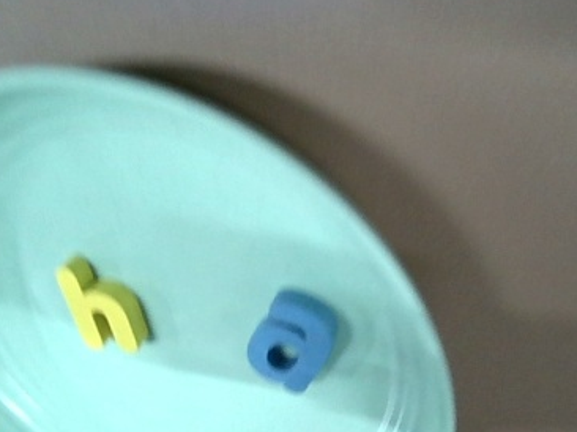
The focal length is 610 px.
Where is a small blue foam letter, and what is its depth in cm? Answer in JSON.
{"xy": [290, 349], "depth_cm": 19.7}
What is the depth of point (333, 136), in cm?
16.0
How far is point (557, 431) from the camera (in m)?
0.195
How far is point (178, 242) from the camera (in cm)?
19.0
